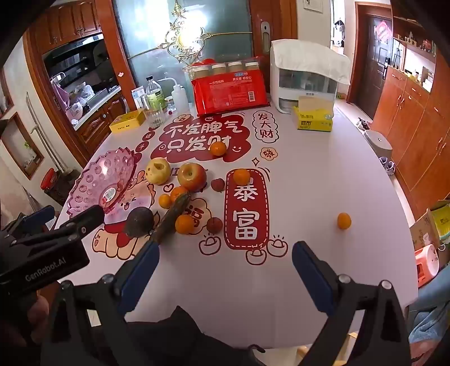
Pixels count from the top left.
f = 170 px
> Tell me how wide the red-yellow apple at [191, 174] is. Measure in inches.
Roughly 2.6 inches
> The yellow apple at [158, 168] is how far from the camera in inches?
Roughly 16.5 inches
